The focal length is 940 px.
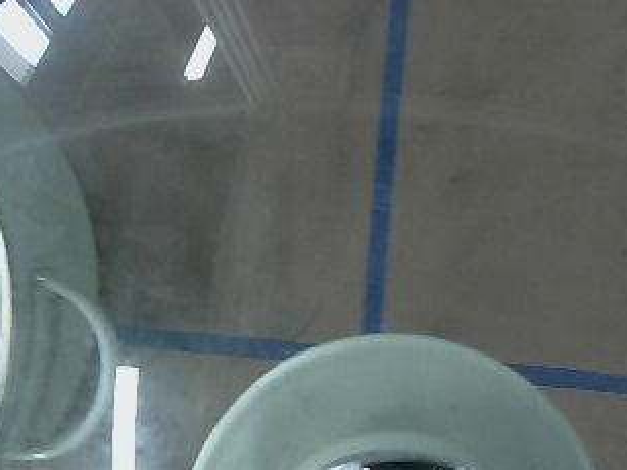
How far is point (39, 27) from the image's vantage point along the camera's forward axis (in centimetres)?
21.0

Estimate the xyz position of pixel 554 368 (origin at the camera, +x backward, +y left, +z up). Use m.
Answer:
(-0.464, -0.119, -0.066)

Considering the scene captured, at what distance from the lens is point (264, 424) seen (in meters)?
0.15

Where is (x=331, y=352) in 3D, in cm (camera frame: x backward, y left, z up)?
(-15.5, -0.3, -1.9)

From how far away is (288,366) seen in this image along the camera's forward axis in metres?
0.16

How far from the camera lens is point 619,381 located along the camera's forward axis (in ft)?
1.55

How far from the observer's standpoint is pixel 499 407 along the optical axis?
15.3cm

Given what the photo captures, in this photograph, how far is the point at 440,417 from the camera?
0.495 ft

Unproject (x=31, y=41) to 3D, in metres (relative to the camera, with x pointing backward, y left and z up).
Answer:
(-0.212, 0.063, 0.043)

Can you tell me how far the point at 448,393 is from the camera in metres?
0.15

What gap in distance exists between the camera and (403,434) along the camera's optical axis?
0.15 m

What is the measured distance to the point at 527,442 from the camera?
0.499 ft
